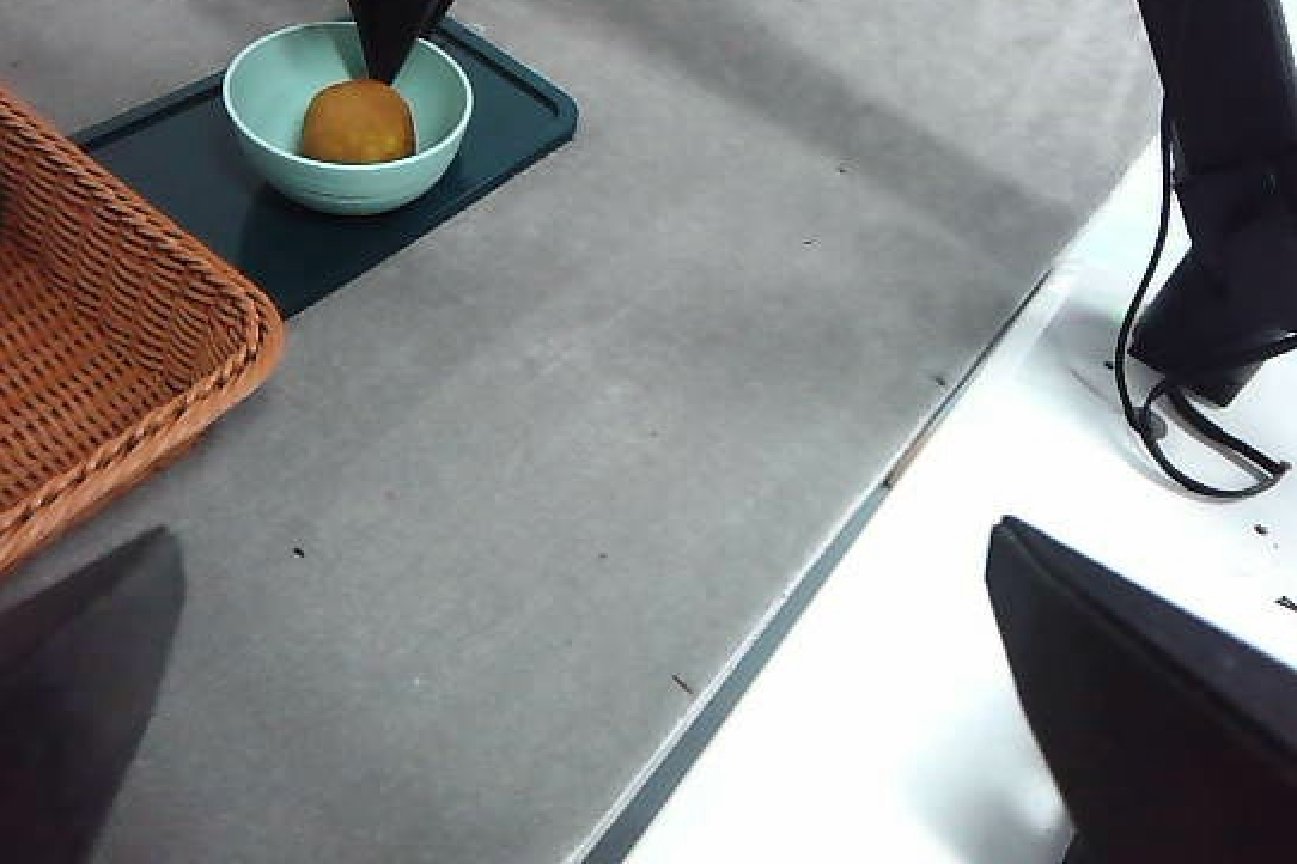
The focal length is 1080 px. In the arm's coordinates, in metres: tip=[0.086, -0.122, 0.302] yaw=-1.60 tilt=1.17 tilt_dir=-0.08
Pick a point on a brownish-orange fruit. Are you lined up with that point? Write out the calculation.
Brownish-orange fruit: at (357, 120)
Spot straight below the gripper: below the image
Gap right in the image ≈ -0.090 m
Gap up in the image ≈ 0.380 m
Image right, in the arm's axes = (cos(yaw), sin(yaw)) = (cos(-1.60), sin(-1.60)) = (-0.029, -1.000)
Image up, in the arm's axes = (-sin(yaw), cos(yaw)) = (1.000, -0.029)
Move = gap right · image right + gap up · image up = -0.090 · (-0.029, -1.000) + 0.380 · (1.000, -0.029) = (0.383, 0.079) m
Target = tip + move = (0.086, -0.122) + (0.383, 0.079) = (0.469, -0.043) m
Distance to move = √(0.383² + 0.079²) = 0.391 m
Lined up (within 0.02 m)? 0.391 ≥ 0.02, so no
